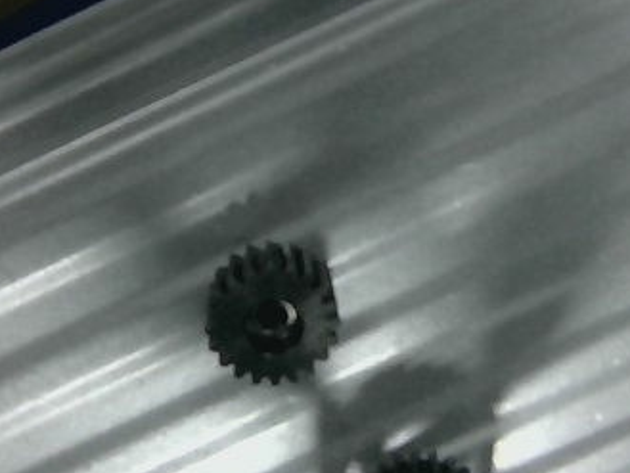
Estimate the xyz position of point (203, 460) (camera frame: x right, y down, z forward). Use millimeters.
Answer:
(-20, 40, 160)

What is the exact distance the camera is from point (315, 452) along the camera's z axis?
16.1 cm

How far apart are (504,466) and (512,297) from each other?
0.033 metres

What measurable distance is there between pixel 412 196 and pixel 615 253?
37mm

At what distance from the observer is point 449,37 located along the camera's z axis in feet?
0.466

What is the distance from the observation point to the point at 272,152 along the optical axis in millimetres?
146

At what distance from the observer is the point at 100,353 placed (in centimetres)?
15.4

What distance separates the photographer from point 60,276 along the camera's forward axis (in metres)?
0.150

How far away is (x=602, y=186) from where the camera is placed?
14.9cm

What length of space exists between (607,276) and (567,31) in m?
0.043

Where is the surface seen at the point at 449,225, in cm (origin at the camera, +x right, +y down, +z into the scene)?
(2.3, -0.2, 15.0)

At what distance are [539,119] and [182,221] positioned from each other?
0.062 meters

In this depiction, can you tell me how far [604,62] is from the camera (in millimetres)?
144

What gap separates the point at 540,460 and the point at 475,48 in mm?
76

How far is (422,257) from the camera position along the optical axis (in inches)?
5.97

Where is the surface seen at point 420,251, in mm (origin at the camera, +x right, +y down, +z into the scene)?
(18, 3, 151)

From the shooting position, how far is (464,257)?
15.2 cm

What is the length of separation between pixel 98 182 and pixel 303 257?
3.6 cm
